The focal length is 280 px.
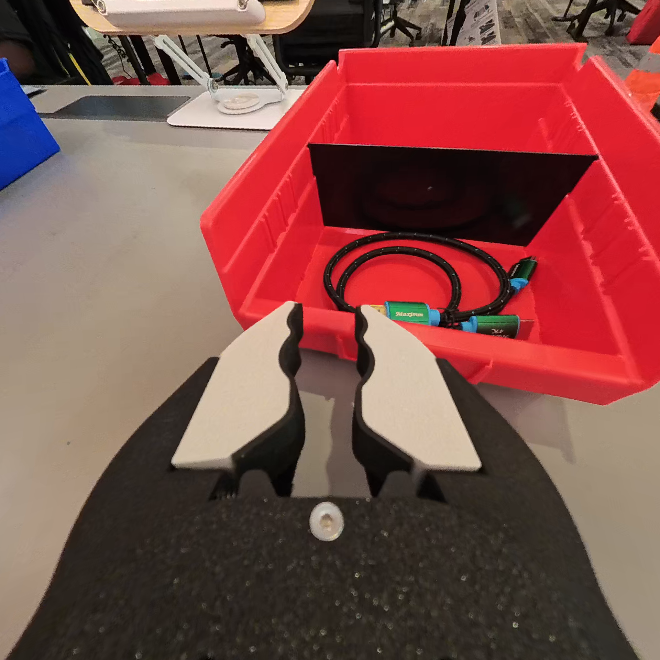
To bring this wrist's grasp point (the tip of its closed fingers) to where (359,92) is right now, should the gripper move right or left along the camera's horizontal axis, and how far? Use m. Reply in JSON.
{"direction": "right", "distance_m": 0.031}

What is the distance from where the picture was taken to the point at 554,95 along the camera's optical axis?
0.25m

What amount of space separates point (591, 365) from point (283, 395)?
14.3cm

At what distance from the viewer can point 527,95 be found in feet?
0.85

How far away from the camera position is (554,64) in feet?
0.79

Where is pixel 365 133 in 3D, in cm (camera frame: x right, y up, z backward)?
(4.1, 22.6, -31.8)

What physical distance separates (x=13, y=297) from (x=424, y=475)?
0.37m

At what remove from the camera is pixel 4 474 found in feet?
0.55

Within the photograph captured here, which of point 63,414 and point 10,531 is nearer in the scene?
point 10,531

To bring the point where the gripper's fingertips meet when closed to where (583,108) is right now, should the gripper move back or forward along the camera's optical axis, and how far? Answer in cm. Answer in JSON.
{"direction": "forward", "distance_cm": 6.4}

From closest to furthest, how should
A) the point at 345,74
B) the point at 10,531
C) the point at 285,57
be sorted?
the point at 10,531 → the point at 345,74 → the point at 285,57

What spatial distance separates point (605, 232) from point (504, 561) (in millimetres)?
196

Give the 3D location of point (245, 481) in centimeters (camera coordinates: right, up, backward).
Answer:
(-1.8, -3.2, -5.8)

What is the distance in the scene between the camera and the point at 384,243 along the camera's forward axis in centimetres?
26.1

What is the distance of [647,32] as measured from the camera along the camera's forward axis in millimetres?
2471

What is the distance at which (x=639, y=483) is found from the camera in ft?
0.47

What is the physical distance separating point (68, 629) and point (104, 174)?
19.94 inches

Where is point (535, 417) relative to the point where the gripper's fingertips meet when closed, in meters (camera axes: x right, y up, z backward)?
(0.125, -0.063, -0.024)

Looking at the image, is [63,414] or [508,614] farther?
[63,414]

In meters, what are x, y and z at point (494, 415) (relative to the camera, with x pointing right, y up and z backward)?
(0.044, -0.023, -0.074)

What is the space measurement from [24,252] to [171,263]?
0.17 meters

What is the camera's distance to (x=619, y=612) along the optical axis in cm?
11.9

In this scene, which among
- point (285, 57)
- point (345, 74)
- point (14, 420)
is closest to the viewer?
point (14, 420)

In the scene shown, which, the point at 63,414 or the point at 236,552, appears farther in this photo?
the point at 63,414

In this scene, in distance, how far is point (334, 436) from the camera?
0.17 m

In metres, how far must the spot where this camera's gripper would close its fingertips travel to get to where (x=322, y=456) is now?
0.09

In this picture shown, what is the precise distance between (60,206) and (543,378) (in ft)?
1.68
